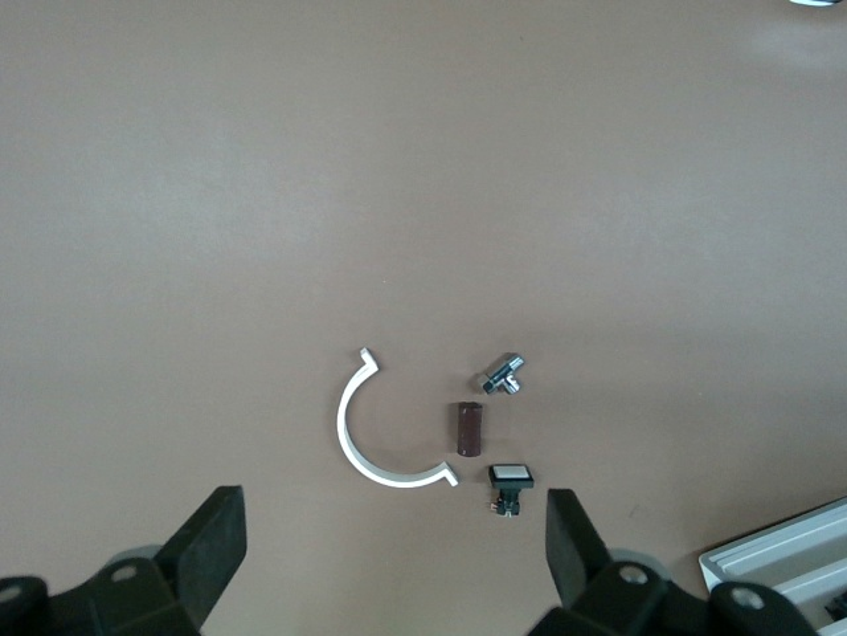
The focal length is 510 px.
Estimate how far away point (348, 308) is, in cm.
60.8
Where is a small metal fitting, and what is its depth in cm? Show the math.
Pixel: (500, 380)
Edges: (487, 393), (523, 363)
Size in pixels = sqrt((523 - 487)**2 + (393 - 363)**2) = 47 px
Actual size ~ 5.6 cm
Distance = focal length * actual size / size in pixels = 510 * 5.6 / 47 = 60.8 cm
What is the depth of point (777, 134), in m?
0.619
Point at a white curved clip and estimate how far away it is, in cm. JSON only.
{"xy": [442, 471], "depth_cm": 62.6}
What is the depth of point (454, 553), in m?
0.658
